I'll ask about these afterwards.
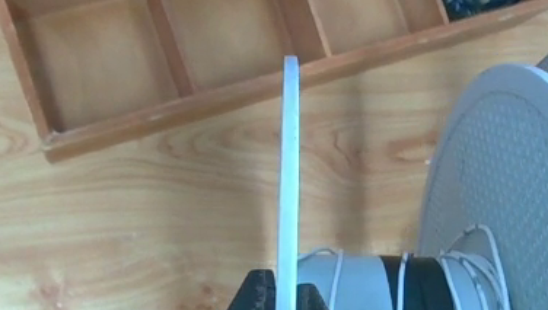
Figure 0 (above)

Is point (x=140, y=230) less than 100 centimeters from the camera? Yes
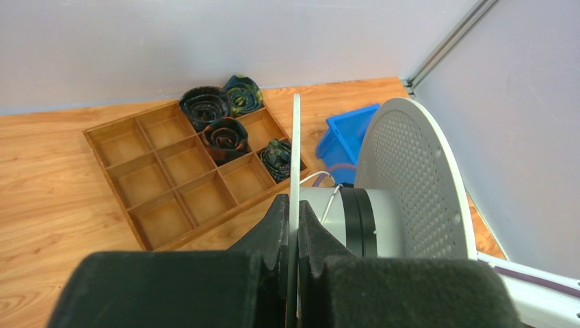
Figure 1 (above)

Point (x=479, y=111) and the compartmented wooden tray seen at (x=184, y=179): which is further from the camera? Point (x=479, y=111)
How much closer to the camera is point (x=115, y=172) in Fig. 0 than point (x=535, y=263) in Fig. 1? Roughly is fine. 36 centimeters
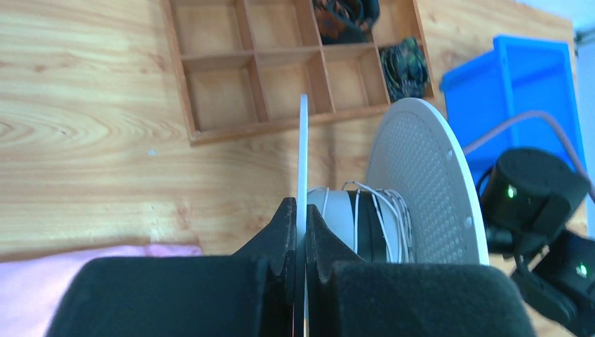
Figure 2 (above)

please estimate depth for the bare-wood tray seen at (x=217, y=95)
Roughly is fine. About 37 centimeters
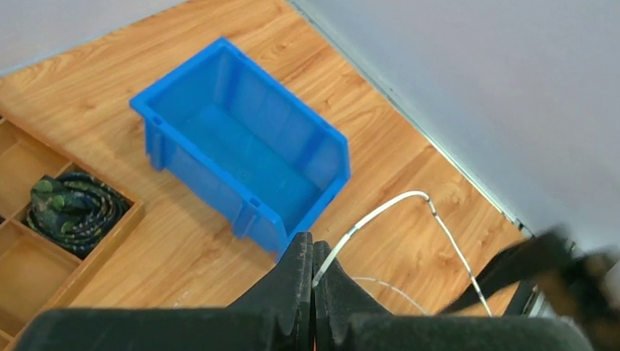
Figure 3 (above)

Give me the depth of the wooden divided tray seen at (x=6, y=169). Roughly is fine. About 46 centimeters
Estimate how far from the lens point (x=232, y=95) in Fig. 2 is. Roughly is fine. About 38 centimeters
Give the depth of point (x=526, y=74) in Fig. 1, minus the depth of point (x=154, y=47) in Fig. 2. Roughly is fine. 34 centimeters
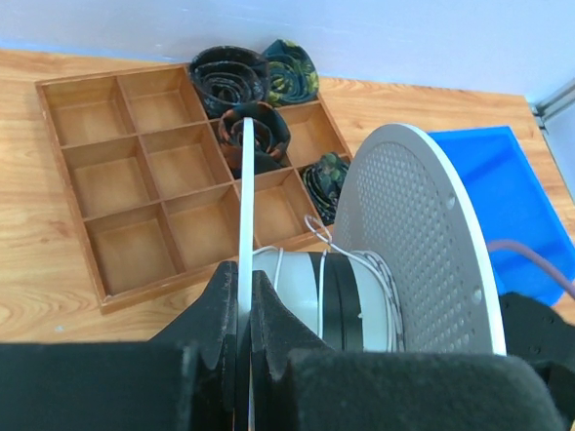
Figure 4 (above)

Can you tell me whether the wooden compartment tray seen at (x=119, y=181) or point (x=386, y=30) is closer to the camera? The wooden compartment tray seen at (x=119, y=181)
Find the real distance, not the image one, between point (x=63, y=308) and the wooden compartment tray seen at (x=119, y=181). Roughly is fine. About 15 centimeters
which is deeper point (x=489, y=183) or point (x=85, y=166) Point (x=489, y=183)
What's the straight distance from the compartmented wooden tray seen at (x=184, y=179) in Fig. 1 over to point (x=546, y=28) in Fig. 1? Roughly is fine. About 84 centimeters
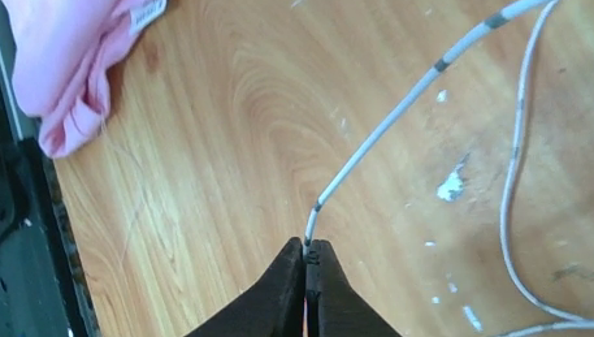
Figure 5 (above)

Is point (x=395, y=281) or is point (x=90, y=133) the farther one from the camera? Point (x=90, y=133)
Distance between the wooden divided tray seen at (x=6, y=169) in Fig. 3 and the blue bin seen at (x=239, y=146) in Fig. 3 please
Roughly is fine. About 27 centimeters
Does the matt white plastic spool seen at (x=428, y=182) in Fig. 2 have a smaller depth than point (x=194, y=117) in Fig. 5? Yes
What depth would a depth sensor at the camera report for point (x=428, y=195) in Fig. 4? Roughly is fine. About 15 centimeters
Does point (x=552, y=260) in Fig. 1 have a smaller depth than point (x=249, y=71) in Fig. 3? No
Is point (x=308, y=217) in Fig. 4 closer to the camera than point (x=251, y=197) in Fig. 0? No
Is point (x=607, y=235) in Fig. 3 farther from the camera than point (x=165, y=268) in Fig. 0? Yes
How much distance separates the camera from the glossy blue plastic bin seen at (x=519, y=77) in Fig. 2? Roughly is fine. About 51 centimeters
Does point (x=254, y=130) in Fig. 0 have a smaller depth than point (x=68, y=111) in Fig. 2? No
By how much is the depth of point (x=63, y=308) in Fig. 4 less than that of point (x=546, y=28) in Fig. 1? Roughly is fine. 24 centimeters
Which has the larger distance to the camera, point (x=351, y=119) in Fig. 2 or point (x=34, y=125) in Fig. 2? Point (x=351, y=119) in Fig. 2
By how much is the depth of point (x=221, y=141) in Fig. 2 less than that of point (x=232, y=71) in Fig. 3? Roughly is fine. 16 centimeters
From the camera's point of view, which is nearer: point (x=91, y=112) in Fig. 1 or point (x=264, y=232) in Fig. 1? Point (x=264, y=232) in Fig. 1
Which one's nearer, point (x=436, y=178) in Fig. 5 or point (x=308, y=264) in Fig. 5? Point (x=308, y=264) in Fig. 5
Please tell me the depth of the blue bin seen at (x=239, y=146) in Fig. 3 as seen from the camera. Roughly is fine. About 57 centimeters
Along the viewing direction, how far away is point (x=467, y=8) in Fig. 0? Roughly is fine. About 42 centimeters
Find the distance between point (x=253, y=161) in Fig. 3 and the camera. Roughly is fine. About 57 centimeters
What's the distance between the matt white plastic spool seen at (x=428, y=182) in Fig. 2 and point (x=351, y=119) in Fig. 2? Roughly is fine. About 29 centimeters
